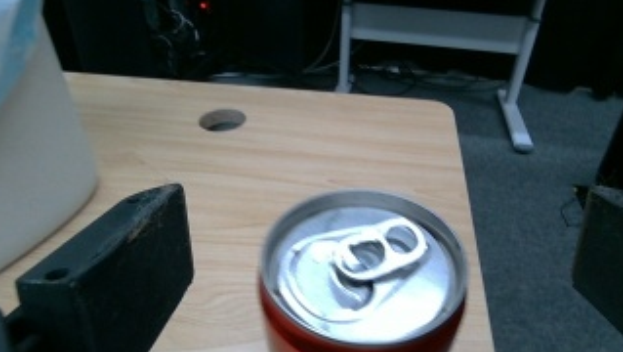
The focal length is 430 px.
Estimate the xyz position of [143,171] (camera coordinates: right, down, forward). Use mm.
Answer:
(-150, -4, 392)

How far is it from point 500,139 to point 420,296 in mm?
1719

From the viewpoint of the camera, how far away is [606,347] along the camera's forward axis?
3.079 ft

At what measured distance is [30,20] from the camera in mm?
256

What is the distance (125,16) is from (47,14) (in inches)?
8.78

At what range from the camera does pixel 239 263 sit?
0.30 meters

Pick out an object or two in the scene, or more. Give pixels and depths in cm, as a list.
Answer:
- can [364,306]: 10.2 cm

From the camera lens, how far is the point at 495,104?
1.88 meters

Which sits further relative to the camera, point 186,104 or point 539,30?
point 539,30

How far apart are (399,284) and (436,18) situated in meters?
1.82

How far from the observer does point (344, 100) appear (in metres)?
0.50

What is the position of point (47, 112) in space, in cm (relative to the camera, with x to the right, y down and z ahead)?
(-17.7, -4.3, 30.0)

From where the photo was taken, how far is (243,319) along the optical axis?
0.26 meters

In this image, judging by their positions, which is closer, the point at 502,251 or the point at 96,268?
the point at 96,268

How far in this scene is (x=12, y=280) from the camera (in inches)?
11.53

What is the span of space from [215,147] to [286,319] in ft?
1.10

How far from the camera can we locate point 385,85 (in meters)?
2.03

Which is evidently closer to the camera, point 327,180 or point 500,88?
point 327,180
